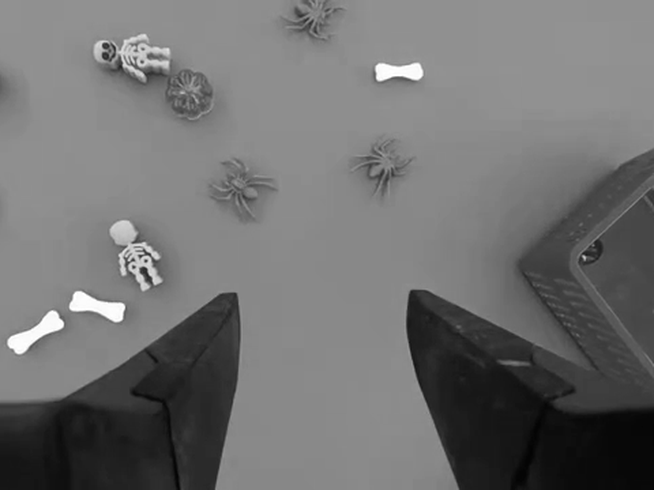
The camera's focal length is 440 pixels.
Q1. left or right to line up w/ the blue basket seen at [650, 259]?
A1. right

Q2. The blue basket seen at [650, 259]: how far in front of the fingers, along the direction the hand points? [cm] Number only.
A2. 13.6

